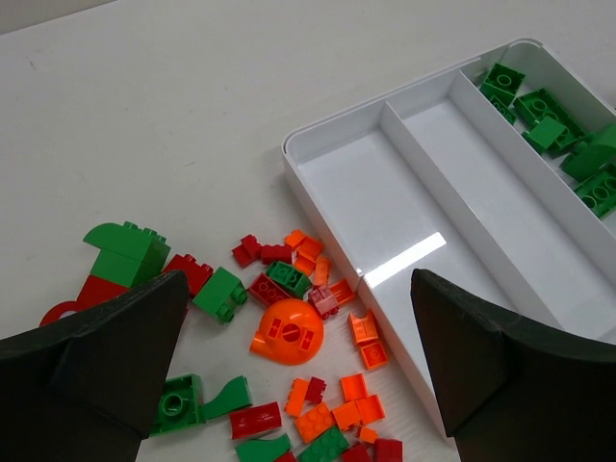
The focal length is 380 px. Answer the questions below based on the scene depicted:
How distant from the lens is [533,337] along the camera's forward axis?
7.9 cm

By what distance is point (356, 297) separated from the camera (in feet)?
0.952

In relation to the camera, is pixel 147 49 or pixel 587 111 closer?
pixel 587 111

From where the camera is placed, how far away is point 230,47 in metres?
0.413

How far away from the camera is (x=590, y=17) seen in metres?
0.437

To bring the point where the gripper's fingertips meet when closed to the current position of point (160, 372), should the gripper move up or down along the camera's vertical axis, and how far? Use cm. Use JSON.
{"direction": "down", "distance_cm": 3.0}

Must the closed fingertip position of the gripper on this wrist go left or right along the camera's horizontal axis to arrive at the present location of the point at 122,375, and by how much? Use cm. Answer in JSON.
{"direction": "left", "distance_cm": 4.5}

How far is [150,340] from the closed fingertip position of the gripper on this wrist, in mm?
57

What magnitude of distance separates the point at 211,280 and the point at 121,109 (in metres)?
0.226

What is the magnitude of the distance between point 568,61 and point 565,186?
206 millimetres

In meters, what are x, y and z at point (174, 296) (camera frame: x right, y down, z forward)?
(-0.051, 0.023, 0.140)

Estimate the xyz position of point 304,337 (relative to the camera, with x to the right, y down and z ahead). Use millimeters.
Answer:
(-4, 69, 258)

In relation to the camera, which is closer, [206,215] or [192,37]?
[206,215]

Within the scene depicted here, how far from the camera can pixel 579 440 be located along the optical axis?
0.199ft

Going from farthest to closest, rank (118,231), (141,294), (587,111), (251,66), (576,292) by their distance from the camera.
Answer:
(251,66) → (587,111) → (576,292) → (118,231) → (141,294)

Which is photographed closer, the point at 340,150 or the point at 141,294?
the point at 141,294

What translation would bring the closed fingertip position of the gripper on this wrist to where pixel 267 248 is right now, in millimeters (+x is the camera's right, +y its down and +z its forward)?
(-28, -7, 144)

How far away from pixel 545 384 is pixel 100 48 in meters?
0.499

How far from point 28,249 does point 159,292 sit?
258mm

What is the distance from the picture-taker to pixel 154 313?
12.1 cm

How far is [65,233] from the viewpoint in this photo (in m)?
0.315

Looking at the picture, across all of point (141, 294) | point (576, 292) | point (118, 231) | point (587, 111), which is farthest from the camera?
point (587, 111)

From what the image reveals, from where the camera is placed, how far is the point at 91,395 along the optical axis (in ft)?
0.286

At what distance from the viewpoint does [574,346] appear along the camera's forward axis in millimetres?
70

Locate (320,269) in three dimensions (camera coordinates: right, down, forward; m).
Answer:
(0.007, 0.026, 0.295)

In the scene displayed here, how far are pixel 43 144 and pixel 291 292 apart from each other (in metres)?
0.282

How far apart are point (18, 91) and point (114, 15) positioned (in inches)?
5.46
